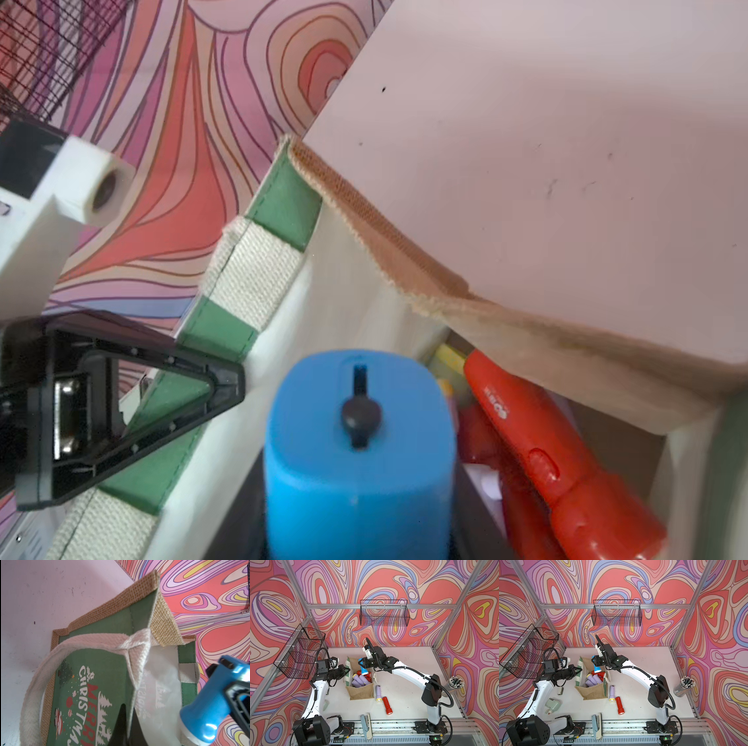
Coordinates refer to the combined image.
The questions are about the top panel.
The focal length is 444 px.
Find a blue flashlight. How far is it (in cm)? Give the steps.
Location: (358, 492)
Edges: (265, 480), (454, 480)
Size in pixels = 454 - 265 = 189 px
Actual size ≈ 2.9 cm
Distance = focal length * actual size / size in pixels = 444 * 2.9 / 189 = 6.8 cm
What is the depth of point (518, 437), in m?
0.251
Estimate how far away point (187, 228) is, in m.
0.576
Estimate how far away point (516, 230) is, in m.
0.388
